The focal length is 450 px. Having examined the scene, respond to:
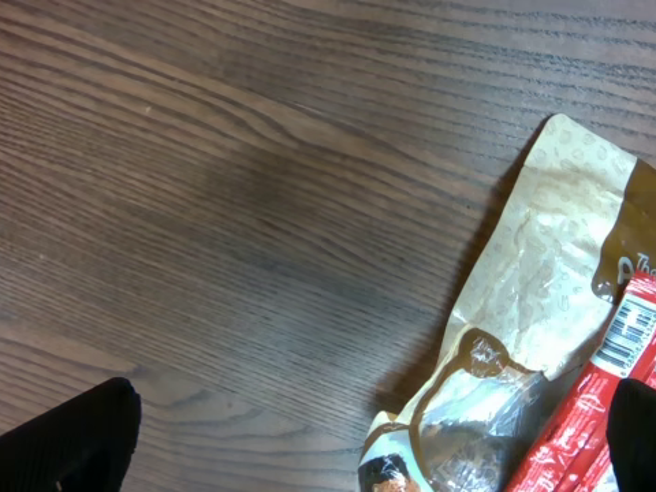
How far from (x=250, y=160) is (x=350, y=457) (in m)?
0.17

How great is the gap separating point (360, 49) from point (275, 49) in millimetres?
38

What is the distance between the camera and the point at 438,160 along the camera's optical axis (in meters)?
0.20

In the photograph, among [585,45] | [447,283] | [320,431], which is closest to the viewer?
[585,45]

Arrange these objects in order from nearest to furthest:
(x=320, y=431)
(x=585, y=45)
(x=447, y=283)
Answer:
(x=585, y=45) → (x=447, y=283) → (x=320, y=431)

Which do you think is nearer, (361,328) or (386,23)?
(386,23)

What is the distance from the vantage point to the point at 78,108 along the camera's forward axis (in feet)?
0.73

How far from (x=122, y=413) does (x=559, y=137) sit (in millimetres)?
187

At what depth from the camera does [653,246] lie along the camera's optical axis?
17.8 centimetres

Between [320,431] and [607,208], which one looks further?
[320,431]

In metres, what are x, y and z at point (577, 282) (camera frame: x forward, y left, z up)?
(0.174, -0.103, -0.015)

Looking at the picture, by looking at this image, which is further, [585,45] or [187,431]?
[187,431]

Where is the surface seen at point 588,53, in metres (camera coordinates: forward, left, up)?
(0.175, -0.108, 0.080)

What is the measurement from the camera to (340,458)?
0.829 ft

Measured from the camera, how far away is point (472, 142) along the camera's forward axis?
19.3cm

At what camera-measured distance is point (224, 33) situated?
0.20 m

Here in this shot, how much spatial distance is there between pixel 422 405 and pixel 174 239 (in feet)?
0.49

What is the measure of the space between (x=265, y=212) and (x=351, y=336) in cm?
7.7

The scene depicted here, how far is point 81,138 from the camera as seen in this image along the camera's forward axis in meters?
0.23

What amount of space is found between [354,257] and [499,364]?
0.275ft

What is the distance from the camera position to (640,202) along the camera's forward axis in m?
0.18

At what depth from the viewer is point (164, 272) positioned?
0.24 meters

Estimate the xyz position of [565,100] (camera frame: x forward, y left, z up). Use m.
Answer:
(0.181, -0.101, 0.062)
